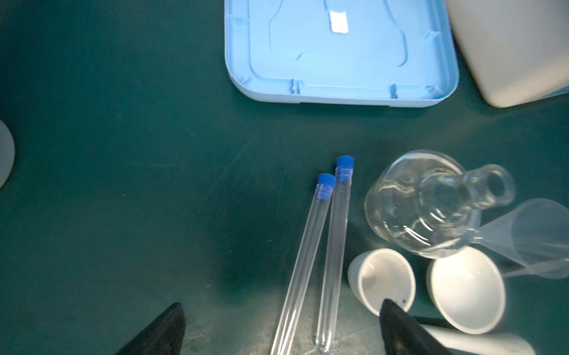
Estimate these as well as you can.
(1) How far the fingers are from the blue lid at pixel column 364, row 52, in inches? Roughly is fine.
Solution: 10
(2) Is 10 inches more than the distance from the fingertips to the blue-capped test tube at pixel column 344, row 163?
Solution: Yes.
